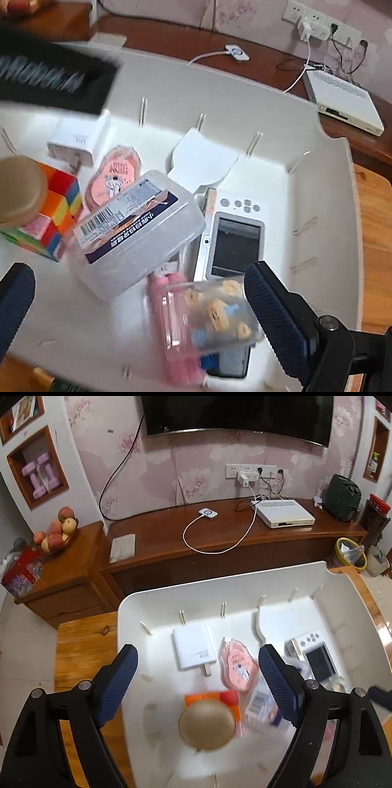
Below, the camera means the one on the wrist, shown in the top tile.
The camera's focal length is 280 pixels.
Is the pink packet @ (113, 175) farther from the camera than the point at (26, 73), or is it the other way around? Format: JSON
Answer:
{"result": "pink packet @ (113, 175)"}
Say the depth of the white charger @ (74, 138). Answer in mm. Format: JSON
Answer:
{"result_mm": 227}
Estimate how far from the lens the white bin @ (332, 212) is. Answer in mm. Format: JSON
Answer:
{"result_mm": 209}
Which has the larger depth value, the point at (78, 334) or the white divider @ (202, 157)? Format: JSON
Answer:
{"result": "white divider @ (202, 157)"}
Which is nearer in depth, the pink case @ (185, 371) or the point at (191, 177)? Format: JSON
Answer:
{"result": "pink case @ (185, 371)"}
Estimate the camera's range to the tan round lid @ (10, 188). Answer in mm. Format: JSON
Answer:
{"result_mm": 147}
